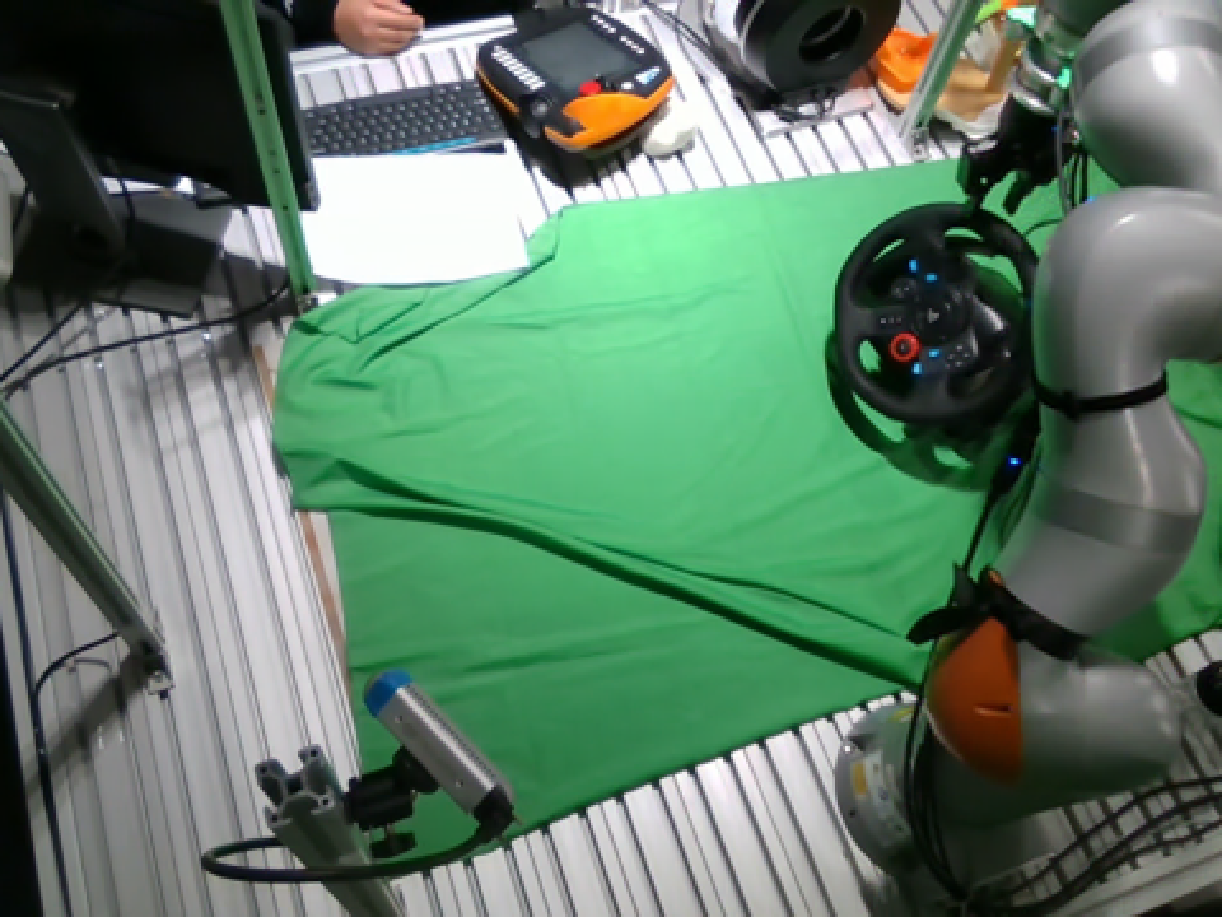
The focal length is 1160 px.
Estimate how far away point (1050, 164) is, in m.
1.362
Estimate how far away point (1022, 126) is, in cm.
125.9
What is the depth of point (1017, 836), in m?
1.121
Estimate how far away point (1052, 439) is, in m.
0.962
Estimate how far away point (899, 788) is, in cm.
117.9
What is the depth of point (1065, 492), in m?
0.947
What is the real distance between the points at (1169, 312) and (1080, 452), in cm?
12.8
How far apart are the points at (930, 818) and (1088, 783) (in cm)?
22.5
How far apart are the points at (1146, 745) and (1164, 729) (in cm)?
2.9
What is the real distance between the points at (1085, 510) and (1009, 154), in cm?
53.6
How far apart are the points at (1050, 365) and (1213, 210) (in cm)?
16.6
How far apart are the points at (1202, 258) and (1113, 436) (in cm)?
14.8
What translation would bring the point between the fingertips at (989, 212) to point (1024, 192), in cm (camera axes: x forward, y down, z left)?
-2.5, -1.9, -3.4
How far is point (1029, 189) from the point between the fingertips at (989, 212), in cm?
5.4
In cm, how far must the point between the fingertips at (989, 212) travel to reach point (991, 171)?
7.4
